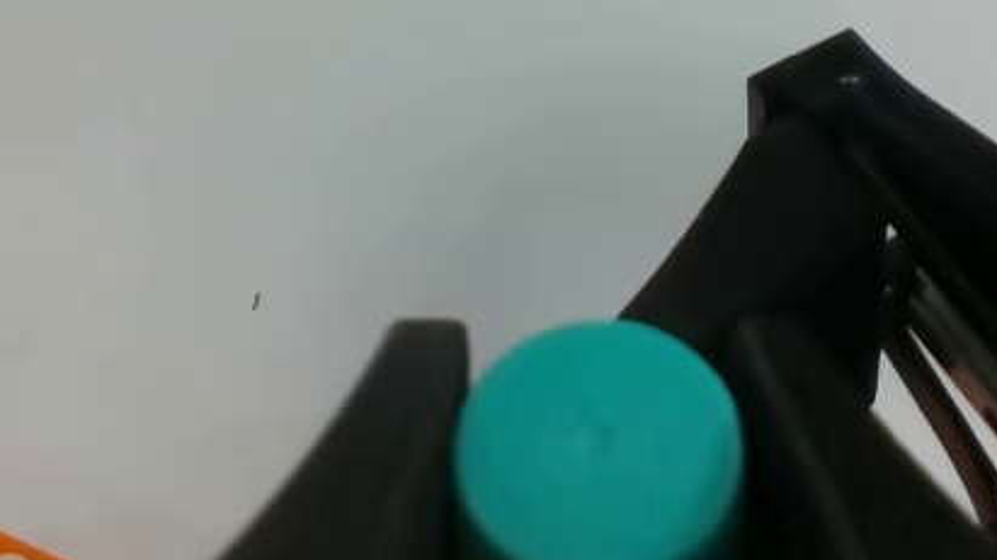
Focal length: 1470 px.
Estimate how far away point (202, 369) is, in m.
0.50
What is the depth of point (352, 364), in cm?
50.2
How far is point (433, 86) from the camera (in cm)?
59.4
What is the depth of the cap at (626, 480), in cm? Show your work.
Real size ≈ 1.9 cm
Opposite edges: (454, 480), (743, 480)
Apparent size = 743 - 454 = 289 px
Distance = focal length * real size / apparent size = 1470 * 1.9 / 289 = 9.7 cm
